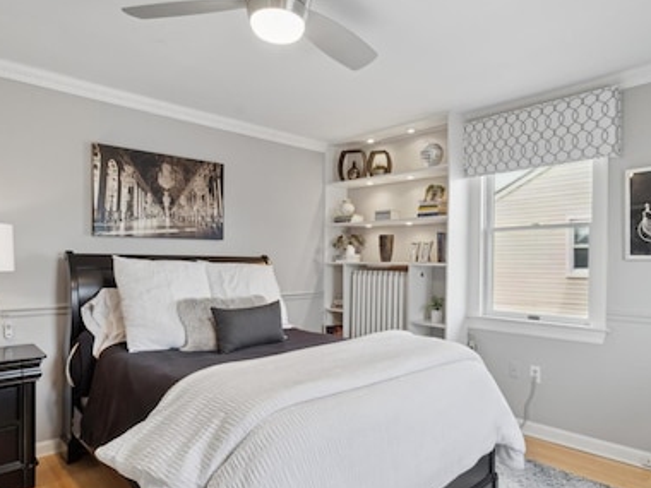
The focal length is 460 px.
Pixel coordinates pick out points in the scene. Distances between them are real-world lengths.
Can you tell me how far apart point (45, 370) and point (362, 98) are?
277 centimetres

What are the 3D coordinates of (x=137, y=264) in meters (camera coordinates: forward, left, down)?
(2.94, 1.14, 0.13)

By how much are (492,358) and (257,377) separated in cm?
221

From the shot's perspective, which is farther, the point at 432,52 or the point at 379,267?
the point at 379,267

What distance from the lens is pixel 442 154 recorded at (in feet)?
12.4

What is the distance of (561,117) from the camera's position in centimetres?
300

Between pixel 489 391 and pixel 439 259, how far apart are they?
62.7 inches

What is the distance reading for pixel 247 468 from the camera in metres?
1.40

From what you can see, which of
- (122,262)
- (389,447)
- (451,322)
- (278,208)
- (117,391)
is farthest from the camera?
(278,208)

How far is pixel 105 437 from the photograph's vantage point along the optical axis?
2.39 metres

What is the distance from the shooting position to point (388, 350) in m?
2.26

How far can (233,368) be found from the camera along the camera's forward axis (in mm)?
1973

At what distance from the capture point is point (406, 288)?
3757 mm

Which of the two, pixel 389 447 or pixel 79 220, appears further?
pixel 79 220

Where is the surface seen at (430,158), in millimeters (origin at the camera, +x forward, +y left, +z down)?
(3797, -877, -698)

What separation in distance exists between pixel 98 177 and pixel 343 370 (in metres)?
2.31

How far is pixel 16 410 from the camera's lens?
2589 millimetres

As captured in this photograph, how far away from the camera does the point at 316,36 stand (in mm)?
1970

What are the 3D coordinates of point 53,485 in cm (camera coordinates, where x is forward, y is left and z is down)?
(261, 149, 134)

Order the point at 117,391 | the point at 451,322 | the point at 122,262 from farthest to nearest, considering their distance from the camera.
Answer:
the point at 451,322 > the point at 122,262 > the point at 117,391

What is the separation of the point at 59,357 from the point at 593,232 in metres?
3.58

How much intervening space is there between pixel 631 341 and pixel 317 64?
2549 mm
